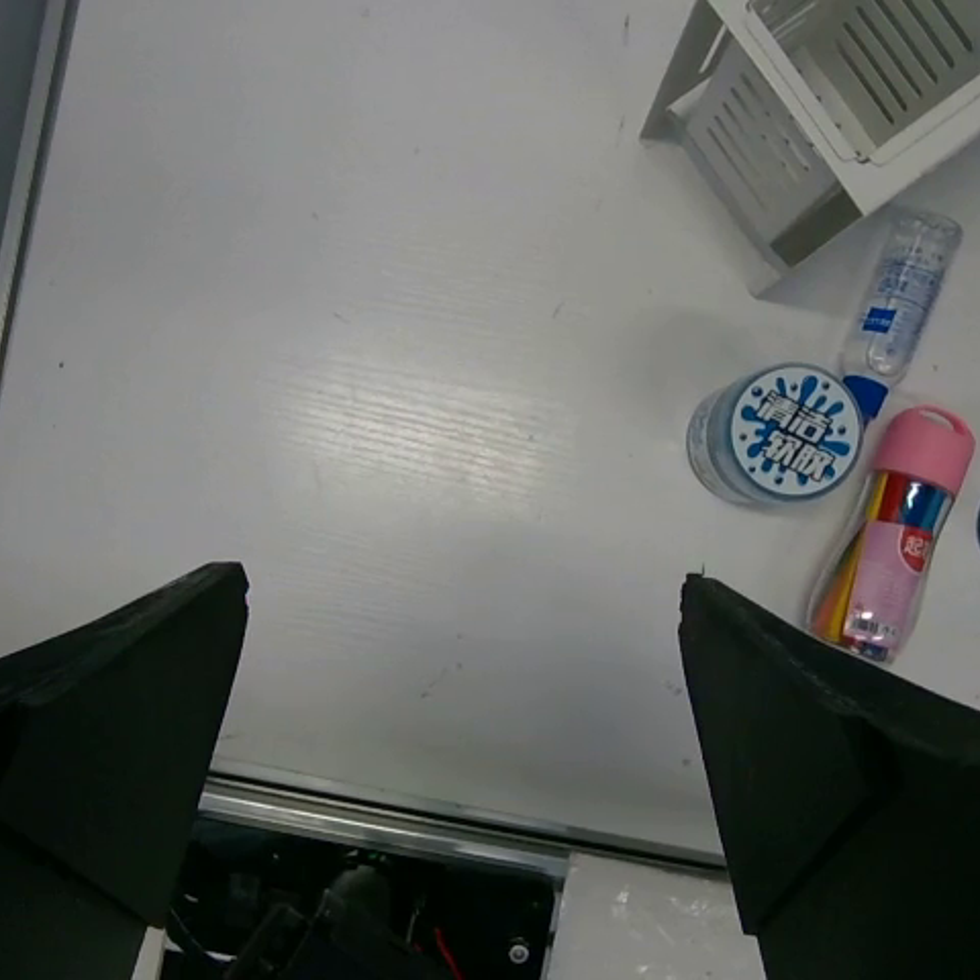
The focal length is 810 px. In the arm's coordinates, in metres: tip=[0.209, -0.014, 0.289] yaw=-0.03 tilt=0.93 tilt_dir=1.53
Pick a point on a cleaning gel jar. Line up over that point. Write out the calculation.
Cleaning gel jar: pixel (776, 435)
Where the gripper would land: (472, 551)
Offset right in the picture ≈ 0.137 m
Offset up in the picture ≈ 0.055 m
Picture right, in the arm's axes = (cos(yaw), sin(yaw)) = (cos(-0.03), sin(-0.03)) = (1.000, -0.030)
Picture up, in the arm's axes = (-sin(yaw), cos(yaw)) = (0.030, 1.000)
Move = offset right · picture right + offset up · picture up = 0.137 · (1.000, -0.030) + 0.055 · (0.030, 1.000) = (0.139, 0.051) m
Goal = tip + move = (0.209, -0.014) + (0.139, 0.051) = (0.348, 0.037) m
Length of the move = √(0.139² + 0.051²) = 0.148 m
Lined up already (within 0.02 m)? 0.148 ≥ 0.02, so no
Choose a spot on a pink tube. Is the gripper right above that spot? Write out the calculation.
Pink tube: pixel (899, 535)
Where the gripper would land: (472, 551)
Offset right in the picture ≈ 0.209 m
Offset up in the picture ≈ 0.010 m
Picture right, in the arm's axes = (cos(yaw), sin(yaw)) = (cos(-0.03), sin(-0.03)) = (1.000, -0.030)
Picture up, in the arm's axes = (-sin(yaw), cos(yaw)) = (0.030, 1.000)
Move = offset right · picture right + offset up · picture up = 0.209 · (1.000, -0.030) + 0.010 · (0.030, 1.000) = (0.209, 0.004) m
Goal = tip + move = (0.209, -0.014) + (0.209, 0.004) = (0.418, -0.010) m
Length of the move = √(0.209² + 0.004²) = 0.209 m
Lined up (within 0.02 m)? 0.209 ≥ 0.02, so no
